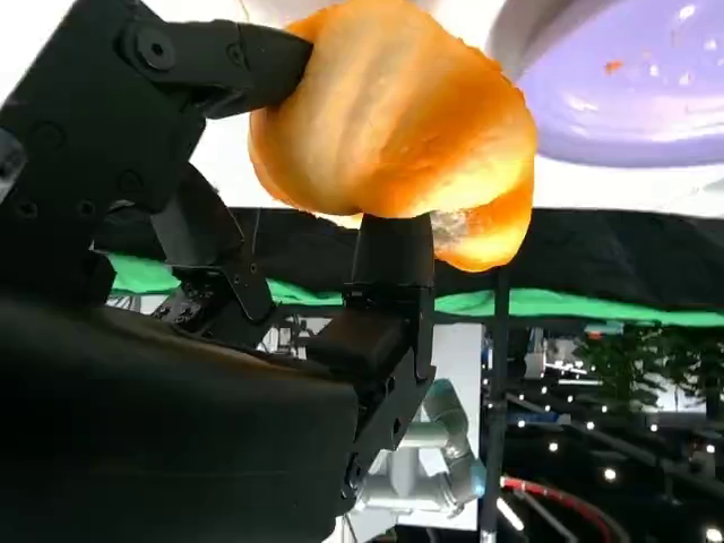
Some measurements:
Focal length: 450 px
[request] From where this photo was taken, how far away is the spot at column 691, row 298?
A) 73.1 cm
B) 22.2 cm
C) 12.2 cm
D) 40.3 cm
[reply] A)
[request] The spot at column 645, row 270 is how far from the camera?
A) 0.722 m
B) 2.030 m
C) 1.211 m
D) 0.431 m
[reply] A)
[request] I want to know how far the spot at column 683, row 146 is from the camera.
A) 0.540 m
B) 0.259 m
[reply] B)
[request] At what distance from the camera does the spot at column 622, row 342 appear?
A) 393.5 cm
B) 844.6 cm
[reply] A)
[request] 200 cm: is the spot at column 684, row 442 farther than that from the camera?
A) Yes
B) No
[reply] A)
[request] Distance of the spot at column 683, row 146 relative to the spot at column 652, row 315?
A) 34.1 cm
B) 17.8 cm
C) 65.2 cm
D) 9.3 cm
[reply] C)
